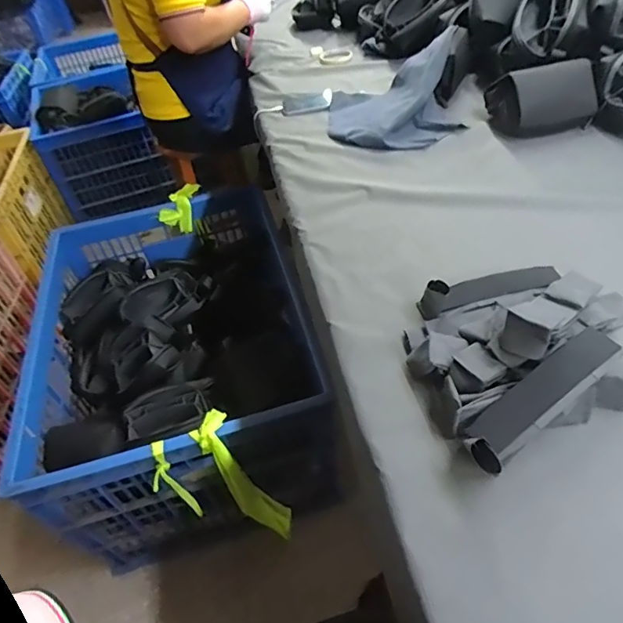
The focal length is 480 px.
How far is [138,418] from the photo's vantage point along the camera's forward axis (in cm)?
103.5

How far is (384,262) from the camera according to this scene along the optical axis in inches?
29.42

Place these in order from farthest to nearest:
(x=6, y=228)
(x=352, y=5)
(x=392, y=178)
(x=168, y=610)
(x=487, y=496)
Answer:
(x=6, y=228)
(x=352, y=5)
(x=168, y=610)
(x=392, y=178)
(x=487, y=496)

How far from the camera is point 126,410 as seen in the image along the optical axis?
1.043 metres

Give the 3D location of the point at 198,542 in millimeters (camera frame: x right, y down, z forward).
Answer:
(-304, 623, 1314)

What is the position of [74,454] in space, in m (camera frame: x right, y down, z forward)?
(-0.509, 0.308, 1.044)

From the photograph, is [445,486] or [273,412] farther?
[273,412]

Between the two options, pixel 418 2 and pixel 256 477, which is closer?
pixel 256 477

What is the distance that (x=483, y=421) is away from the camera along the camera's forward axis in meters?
0.494

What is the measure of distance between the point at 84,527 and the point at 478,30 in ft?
4.686

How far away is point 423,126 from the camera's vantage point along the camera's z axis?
3.350 ft

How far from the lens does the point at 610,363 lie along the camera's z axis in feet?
1.614

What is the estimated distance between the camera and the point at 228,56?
1408mm

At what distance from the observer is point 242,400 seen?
44.47 inches

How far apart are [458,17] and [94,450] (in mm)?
1294

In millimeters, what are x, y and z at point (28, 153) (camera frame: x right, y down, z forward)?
(-1443, -804, 2445)

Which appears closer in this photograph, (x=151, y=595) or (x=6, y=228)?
(x=151, y=595)

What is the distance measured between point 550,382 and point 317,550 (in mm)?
970

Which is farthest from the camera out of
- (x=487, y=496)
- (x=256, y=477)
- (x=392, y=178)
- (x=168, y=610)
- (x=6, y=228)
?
(x=6, y=228)

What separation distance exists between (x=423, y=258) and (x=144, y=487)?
76.2 centimetres

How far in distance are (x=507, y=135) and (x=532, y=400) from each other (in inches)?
26.18

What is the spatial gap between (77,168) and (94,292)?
1567 millimetres

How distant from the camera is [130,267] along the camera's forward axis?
158.9 centimetres
